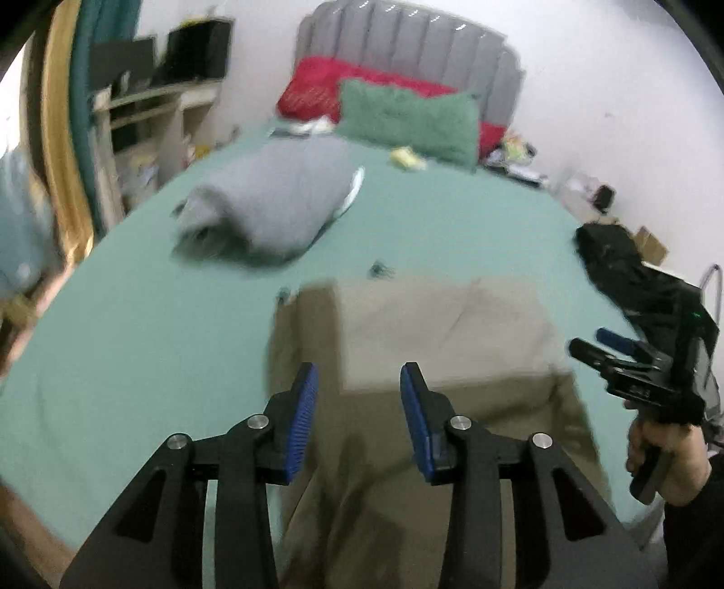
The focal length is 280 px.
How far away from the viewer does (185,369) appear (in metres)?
0.247

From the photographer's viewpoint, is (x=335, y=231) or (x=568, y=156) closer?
(x=335, y=231)

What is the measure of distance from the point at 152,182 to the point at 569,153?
9.586 feet

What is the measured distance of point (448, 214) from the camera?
24.97 inches

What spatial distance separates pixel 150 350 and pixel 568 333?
2.046ft

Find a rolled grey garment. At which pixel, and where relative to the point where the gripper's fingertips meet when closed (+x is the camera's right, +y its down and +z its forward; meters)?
(276, 204), offset (-0.112, -0.161, 0.226)

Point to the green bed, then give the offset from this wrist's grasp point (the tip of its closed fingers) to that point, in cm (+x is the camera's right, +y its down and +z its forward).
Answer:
[159,326], offset (-24.1, 0.1, 14.4)

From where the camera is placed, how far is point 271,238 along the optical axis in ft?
1.161

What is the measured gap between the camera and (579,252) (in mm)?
671

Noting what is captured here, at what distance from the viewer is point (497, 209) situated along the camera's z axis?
759mm

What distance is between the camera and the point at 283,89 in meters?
1.402

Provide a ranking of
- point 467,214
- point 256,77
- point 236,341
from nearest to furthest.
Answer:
point 236,341, point 467,214, point 256,77

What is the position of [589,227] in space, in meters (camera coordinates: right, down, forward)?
(0.747, -0.226, 0.652)

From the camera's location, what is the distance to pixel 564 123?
1418 mm

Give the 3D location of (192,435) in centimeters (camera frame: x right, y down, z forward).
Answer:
(-15.3, 12.7, 20.0)

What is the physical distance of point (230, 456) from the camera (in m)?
0.061

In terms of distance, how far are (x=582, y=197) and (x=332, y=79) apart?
2097 mm

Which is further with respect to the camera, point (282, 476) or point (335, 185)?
point (335, 185)

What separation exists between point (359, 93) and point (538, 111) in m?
1.451
